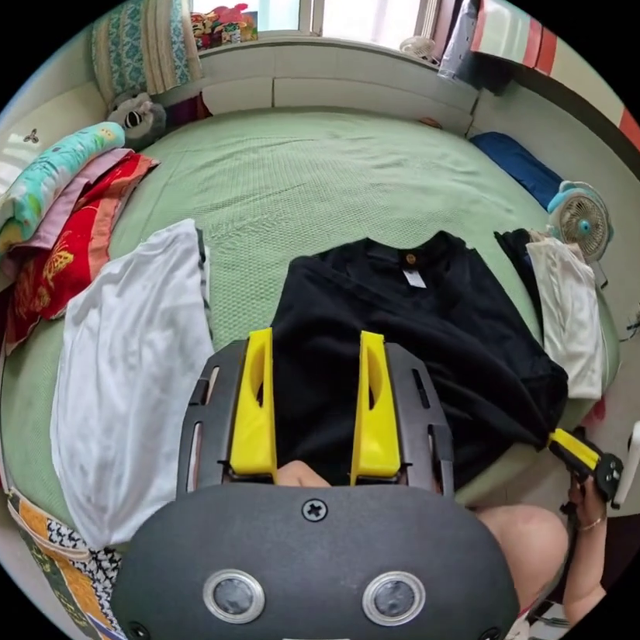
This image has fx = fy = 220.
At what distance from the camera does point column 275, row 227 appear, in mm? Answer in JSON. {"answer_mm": 367}
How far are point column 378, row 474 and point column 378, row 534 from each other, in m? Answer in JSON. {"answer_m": 0.022}
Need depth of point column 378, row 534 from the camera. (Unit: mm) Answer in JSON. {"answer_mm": 36}
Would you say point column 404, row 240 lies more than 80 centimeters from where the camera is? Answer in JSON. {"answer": false}
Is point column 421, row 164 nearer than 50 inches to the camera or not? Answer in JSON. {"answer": true}
